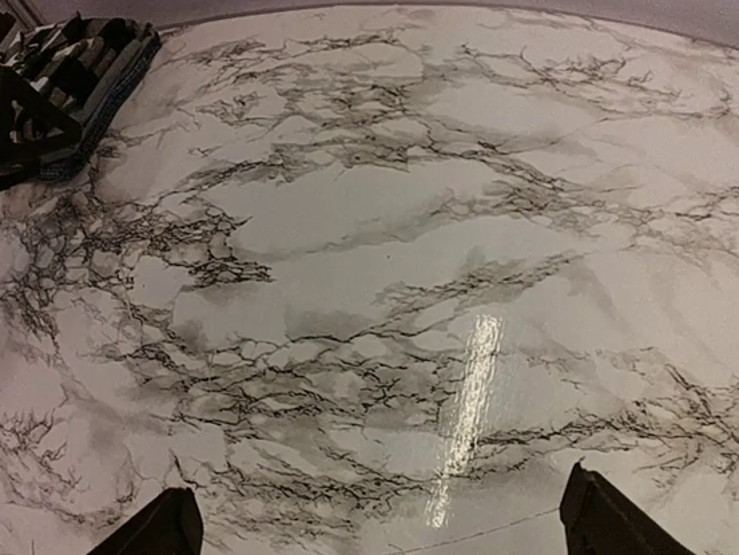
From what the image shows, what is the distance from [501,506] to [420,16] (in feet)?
1.383

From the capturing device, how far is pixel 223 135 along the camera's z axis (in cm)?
37.8

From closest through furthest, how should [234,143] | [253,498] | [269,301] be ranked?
[253,498] < [269,301] < [234,143]

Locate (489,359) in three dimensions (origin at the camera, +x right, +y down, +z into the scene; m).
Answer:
(0.068, 0.046, 0.252)

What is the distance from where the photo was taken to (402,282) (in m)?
0.283

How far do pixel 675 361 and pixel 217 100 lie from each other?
430 mm

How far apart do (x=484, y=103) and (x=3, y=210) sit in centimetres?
53.9

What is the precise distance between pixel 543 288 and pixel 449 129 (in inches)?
5.59

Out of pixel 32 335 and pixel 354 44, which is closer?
pixel 32 335

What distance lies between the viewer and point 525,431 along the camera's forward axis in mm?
230

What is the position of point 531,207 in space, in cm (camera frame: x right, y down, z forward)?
(10.6, -4.6, 28.8)

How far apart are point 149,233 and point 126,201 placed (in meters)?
0.056

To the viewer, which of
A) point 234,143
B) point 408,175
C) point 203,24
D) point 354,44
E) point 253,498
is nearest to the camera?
point 253,498

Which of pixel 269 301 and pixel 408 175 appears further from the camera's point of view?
pixel 408 175

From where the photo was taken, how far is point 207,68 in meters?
0.435

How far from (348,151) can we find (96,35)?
1.140ft

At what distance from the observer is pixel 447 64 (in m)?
0.364

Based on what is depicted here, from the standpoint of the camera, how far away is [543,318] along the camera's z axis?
0.255 m

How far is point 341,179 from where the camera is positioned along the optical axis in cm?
32.8

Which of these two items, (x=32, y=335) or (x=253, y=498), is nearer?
(x=253, y=498)

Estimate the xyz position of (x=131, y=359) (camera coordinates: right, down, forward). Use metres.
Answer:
(-0.171, 0.058, 0.299)

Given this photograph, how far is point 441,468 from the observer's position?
231 millimetres

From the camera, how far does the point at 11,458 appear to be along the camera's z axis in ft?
0.928
